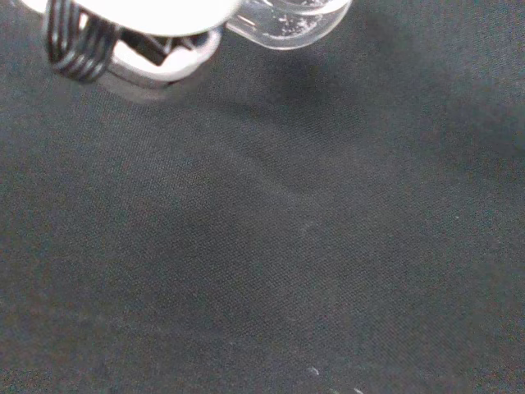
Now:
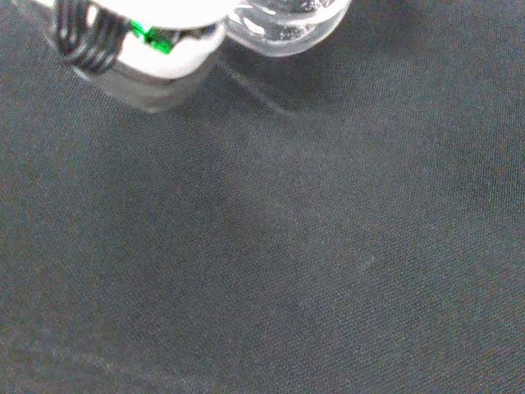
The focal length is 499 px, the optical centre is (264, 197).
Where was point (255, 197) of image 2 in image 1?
[212, 177]
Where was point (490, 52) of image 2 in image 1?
[409, 43]
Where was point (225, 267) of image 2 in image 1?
[188, 236]
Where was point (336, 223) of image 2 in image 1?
[281, 195]
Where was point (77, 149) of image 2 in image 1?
[59, 146]
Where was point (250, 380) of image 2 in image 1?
[213, 324]
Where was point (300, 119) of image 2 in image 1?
[247, 110]
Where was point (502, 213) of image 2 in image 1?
[419, 178]
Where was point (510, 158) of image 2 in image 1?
[426, 132]
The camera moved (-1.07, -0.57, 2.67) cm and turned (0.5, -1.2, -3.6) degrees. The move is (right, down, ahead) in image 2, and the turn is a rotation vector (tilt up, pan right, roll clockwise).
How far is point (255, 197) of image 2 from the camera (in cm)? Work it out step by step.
Match in image 1: (212, 177)
Lens distortion: small
With the camera's turn undone = (212, 177) rotated by (-0.5, 1.2, 3.6) degrees = (224, 179)
Disparity in x = 224 - 255 = -31 px
Pixels from centre = 224 - 264 = -40 px
Depth = (focal length * move right - pixels from centre * move ahead) / disparity = (499 * (-1.07) - (-40) * 2.67) / (-31) = (-533.93 - (-106.8)) / (-31) = -427.13 / (-31) = 13.8 cm
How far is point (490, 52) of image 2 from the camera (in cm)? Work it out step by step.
Match in image 1: (409, 43)
Lens distortion: small
With the camera's turn undone = (409, 43) rotated by (-0.5, 1.2, 3.6) degrees = (429, 57)
Disparity in x = 429 - 490 = -61 px
Pixels from centre = 429 - 264 = 165 px
Depth = (focal length * move right - pixels from centre * move ahead) / disparity = (499 * (-1.07) - 165 * 2.67) / (-61) = (-533.93 - 440.55) / (-61) = -974.48 / (-61) = 16.0 cm
